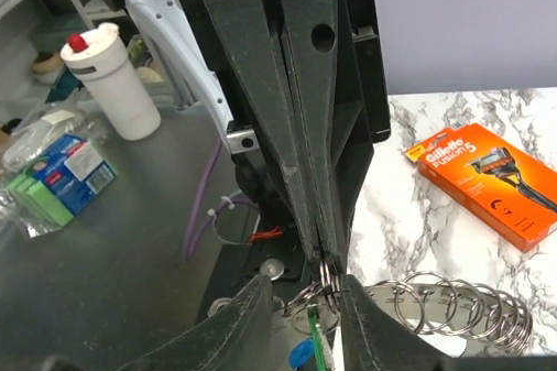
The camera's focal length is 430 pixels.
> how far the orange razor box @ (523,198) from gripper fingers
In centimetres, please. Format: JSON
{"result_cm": 41.7}
